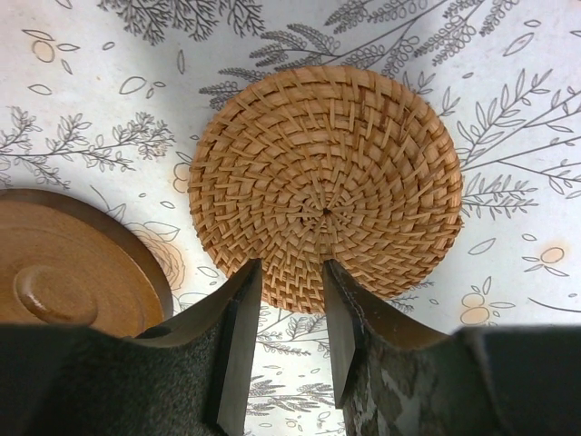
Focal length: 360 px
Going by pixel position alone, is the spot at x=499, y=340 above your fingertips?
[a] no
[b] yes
[a] no
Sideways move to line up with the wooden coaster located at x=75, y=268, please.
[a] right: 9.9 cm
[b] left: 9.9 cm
[b] left: 9.9 cm
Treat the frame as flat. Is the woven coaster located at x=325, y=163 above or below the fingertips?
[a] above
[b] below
[a] above
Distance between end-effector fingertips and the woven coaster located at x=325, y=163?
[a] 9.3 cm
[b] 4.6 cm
[b] 4.6 cm
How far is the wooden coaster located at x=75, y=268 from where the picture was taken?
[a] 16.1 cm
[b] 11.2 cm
[a] 16.1 cm
